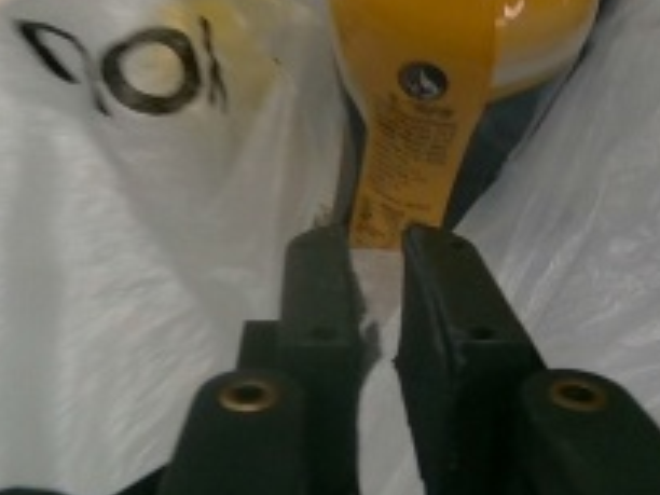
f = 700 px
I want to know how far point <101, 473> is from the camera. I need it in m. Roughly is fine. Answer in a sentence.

From the viewpoint of this photo, point <101, 473> is 0.21 m away.

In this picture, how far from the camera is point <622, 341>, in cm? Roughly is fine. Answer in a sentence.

Point <622, 341> has a depth from the camera of 24 cm.

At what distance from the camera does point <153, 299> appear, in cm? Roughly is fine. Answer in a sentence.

From the lens, point <153, 299> is about 23 cm away.

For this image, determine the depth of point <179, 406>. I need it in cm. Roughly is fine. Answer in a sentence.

The range from the camera to point <179, 406> is 21 cm.

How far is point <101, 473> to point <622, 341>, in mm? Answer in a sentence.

Measured point to point, point <101, 473> and point <622, 341> are 171 mm apart.

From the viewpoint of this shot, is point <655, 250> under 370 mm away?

Yes.

